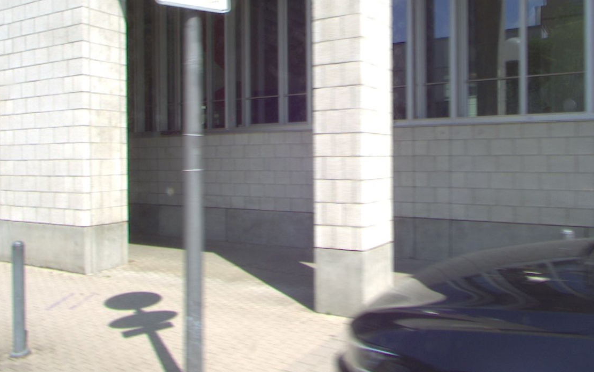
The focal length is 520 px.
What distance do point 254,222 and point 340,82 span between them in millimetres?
4301

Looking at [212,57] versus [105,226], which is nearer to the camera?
[105,226]

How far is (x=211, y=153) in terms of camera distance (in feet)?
29.3

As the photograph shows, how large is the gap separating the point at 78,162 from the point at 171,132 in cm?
286

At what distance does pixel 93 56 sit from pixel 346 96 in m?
3.71

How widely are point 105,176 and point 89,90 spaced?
1.06m

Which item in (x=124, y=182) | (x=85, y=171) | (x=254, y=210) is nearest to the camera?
(x=85, y=171)

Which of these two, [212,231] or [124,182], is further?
[212,231]

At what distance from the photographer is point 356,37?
448cm

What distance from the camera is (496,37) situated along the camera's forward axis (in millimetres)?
9118

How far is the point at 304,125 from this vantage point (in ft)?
26.0

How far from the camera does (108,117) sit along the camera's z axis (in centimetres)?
686

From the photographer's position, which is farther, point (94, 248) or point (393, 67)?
point (94, 248)

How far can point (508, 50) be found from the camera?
13.9 meters

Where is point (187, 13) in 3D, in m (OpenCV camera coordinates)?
(-0.61, -0.94, 2.96)

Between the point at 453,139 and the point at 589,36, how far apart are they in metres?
1.93

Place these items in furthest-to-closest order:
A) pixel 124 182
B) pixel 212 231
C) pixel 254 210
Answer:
pixel 212 231, pixel 254 210, pixel 124 182

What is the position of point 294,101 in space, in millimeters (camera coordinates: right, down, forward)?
(-34, -1491, 9517)

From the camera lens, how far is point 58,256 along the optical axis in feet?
22.7

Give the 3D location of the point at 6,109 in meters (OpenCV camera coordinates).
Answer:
(-4.02, -1.03, 7.50)

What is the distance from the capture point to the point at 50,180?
6986mm

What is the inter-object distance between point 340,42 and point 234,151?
4347mm

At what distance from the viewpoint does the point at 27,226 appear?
23.9 ft
